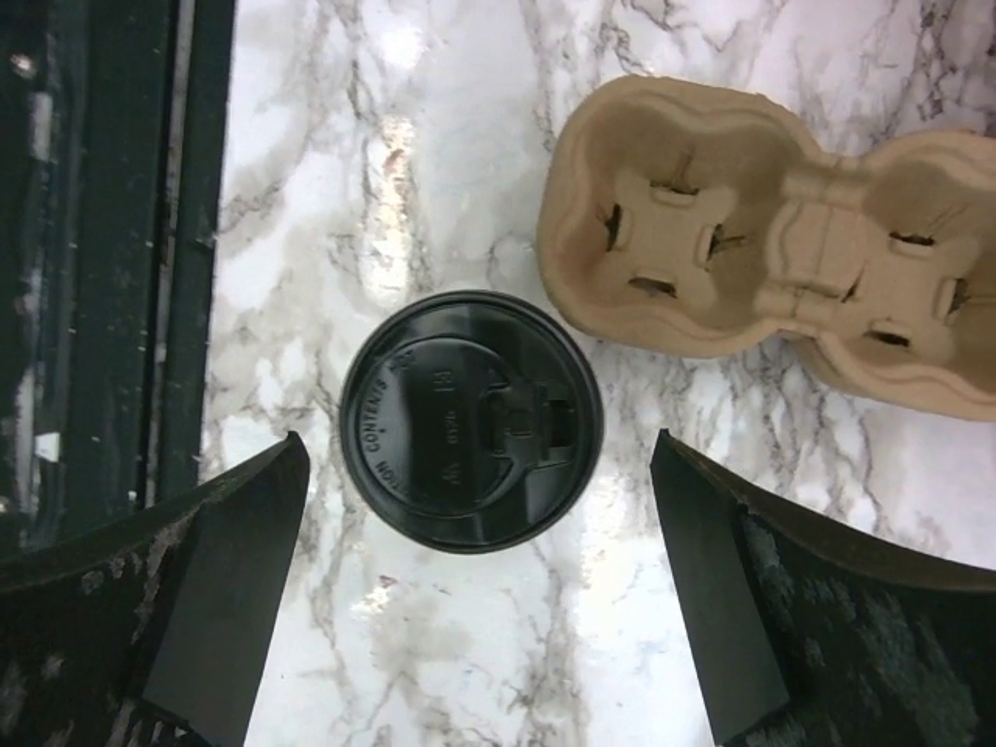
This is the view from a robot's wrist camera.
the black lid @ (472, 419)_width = 9 cm
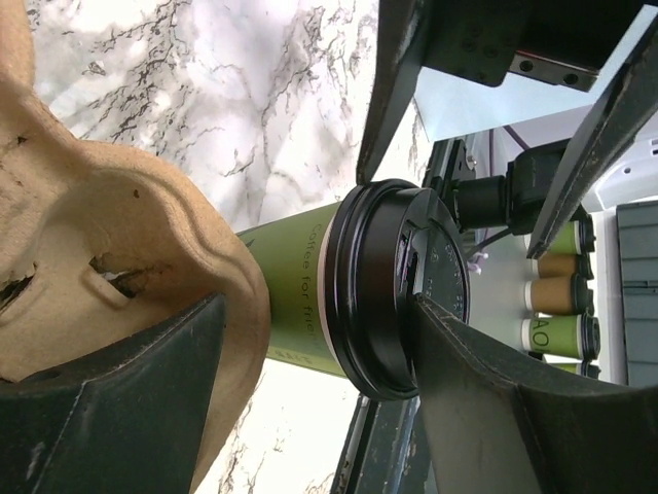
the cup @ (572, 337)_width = 7 cm
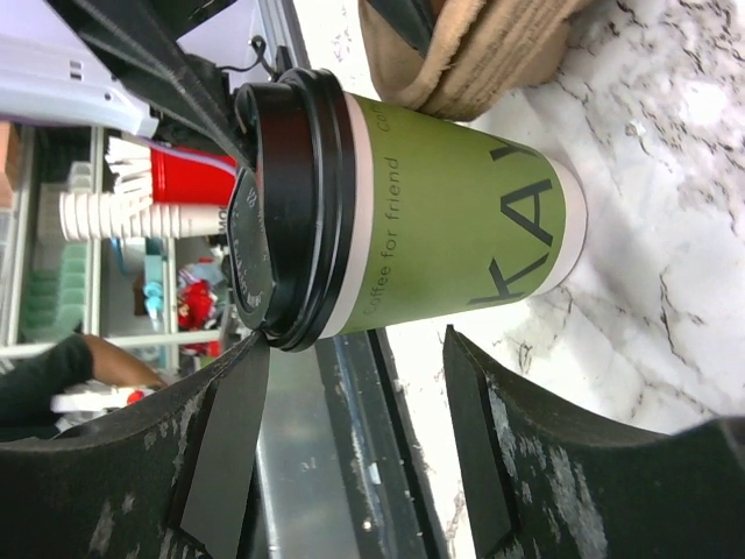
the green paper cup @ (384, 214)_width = 7 cm
